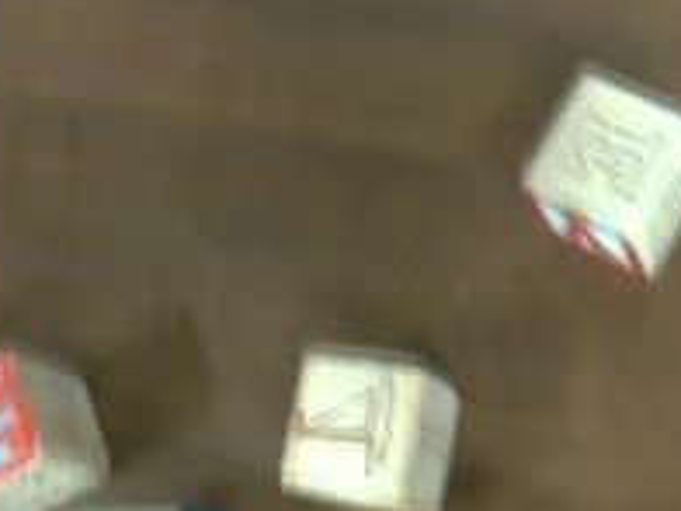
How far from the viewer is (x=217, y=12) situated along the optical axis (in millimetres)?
341

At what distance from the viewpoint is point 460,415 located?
274 millimetres

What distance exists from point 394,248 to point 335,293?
0.019m

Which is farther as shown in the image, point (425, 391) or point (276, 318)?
point (276, 318)

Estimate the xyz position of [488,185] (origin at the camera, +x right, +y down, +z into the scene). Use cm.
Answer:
(3.9, -1.8, 29.2)

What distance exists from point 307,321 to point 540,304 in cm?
6.2

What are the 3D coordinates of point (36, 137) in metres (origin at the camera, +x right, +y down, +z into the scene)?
(-0.085, -0.033, 0.351)

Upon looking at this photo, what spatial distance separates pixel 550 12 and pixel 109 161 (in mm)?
130

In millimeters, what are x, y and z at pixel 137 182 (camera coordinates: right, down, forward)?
(-54, -19, 333)

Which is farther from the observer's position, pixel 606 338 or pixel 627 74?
pixel 627 74

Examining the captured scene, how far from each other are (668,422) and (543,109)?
8.9 cm

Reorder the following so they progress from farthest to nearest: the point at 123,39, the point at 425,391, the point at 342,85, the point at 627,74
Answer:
1. the point at 123,39
2. the point at 342,85
3. the point at 627,74
4. the point at 425,391

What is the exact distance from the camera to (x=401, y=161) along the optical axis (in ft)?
0.996

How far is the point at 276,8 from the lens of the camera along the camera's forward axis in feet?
1.095

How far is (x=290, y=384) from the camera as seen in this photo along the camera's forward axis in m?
0.295

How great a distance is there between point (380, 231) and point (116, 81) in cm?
9.7

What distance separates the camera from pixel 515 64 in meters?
0.300

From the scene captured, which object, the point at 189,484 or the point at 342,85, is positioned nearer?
the point at 189,484

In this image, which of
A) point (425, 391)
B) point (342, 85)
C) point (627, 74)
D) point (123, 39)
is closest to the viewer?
point (425, 391)

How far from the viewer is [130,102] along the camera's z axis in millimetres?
343

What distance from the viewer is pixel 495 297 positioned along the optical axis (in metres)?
0.281

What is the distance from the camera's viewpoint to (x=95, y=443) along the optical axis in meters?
0.306
